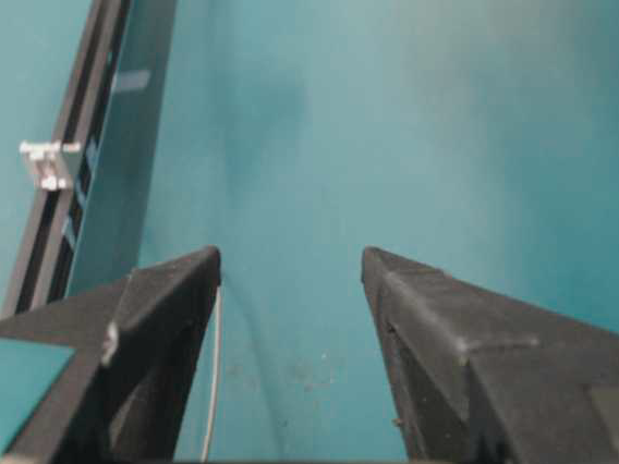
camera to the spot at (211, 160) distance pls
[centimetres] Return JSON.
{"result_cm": 41.5}
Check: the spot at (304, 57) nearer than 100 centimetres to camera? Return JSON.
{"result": true}
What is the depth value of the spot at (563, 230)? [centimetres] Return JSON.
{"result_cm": 38.4}
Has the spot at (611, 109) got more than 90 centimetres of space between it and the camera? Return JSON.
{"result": false}
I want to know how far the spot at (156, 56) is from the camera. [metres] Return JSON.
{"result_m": 0.477}
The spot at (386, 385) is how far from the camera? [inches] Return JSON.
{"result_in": 12.8}
